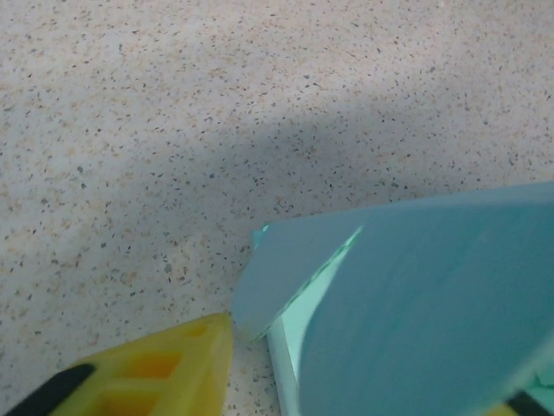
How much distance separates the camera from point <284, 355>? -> 17.7 cm.
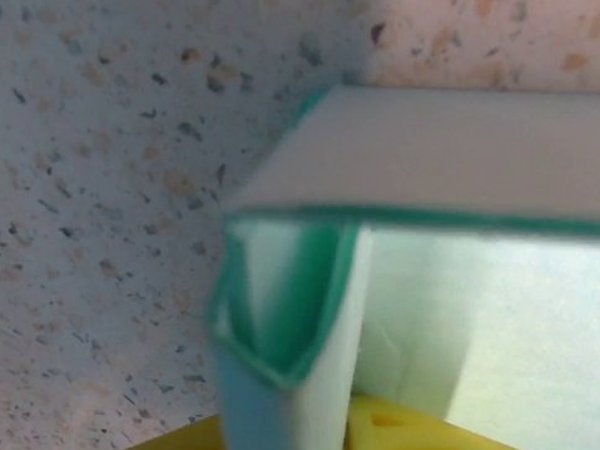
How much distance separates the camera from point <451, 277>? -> 8.2 cm.
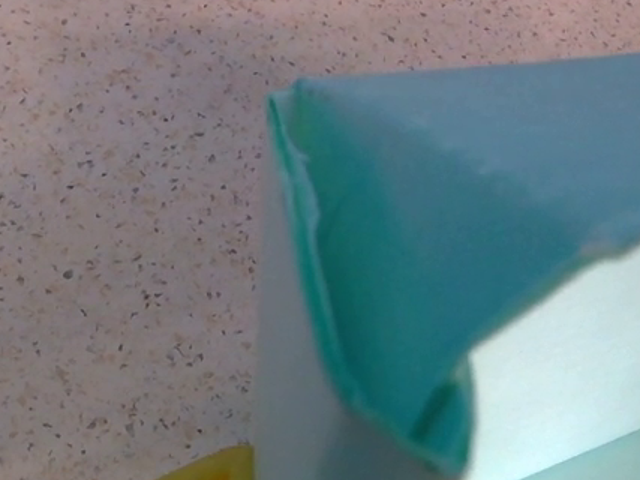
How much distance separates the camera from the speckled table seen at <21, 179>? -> 20.3 cm.
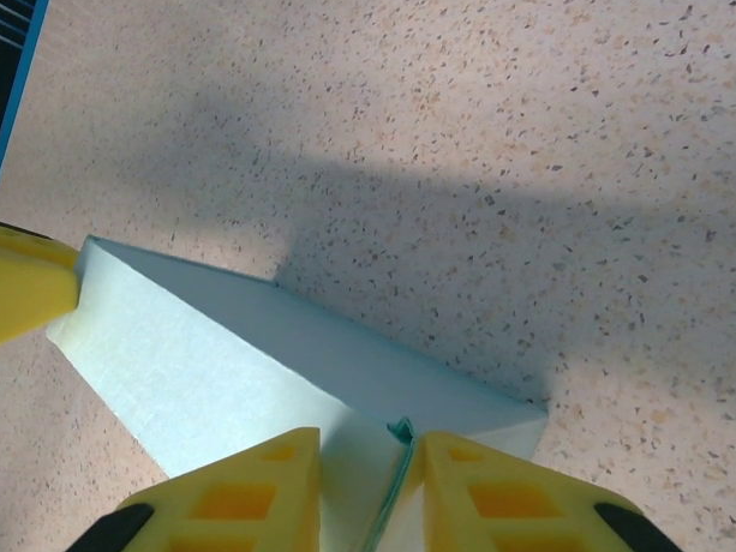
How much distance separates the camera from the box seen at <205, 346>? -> 12.7 cm.
